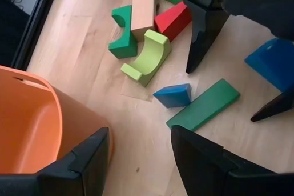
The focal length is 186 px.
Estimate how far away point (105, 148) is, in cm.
9.7
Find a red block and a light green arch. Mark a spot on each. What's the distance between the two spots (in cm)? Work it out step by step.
Red block: pixel (171, 20), depth ≈ 21.2 cm
Light green arch: pixel (148, 56), depth ≈ 23.5 cm
Difference in the image plane ≈ 4.3 cm
Depth difference = 23.5 − 21.2 = 2.3 cm
Distance = √(difference in the image plane² + depth difference²) = √(4.3² + 2.3²) = 4.9 cm
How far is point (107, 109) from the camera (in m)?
0.255
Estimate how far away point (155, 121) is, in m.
0.223
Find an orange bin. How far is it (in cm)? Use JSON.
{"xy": [17, 125], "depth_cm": 28.2}
